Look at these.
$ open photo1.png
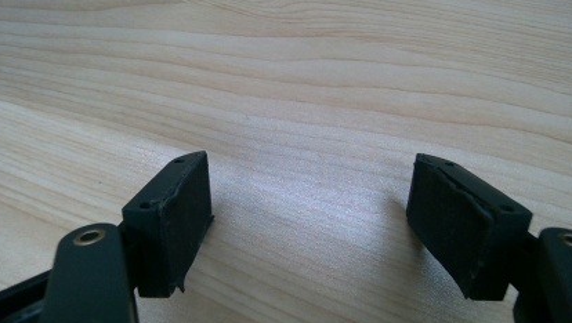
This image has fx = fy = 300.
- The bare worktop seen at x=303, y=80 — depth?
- 13.5 centimetres.
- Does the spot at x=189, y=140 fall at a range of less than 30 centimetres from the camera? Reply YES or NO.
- YES.
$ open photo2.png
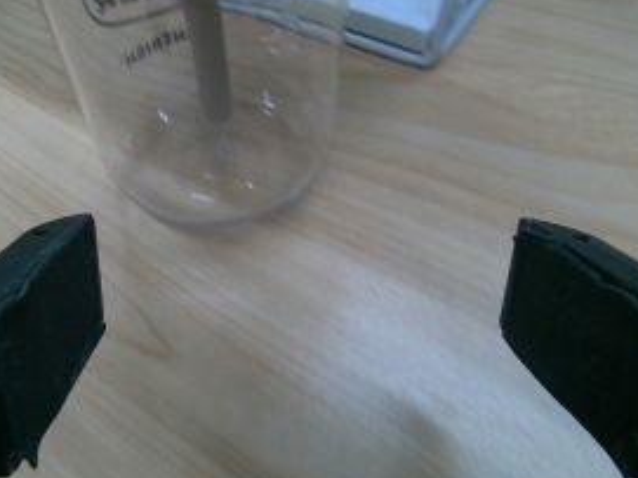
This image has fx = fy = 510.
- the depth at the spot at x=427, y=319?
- 14.1 centimetres.
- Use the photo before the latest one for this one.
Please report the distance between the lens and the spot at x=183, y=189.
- 7.3 centimetres.
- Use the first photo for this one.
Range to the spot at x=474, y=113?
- 12.7 centimetres.
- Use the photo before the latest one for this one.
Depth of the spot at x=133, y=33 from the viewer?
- 14.9 centimetres.
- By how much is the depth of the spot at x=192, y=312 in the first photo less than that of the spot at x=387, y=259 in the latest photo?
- 6.1 centimetres.
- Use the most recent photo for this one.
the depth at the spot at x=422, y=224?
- 15.9 centimetres.
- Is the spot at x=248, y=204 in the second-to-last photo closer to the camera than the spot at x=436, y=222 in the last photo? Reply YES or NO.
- YES.
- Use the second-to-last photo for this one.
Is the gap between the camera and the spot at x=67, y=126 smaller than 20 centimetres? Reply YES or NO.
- YES.
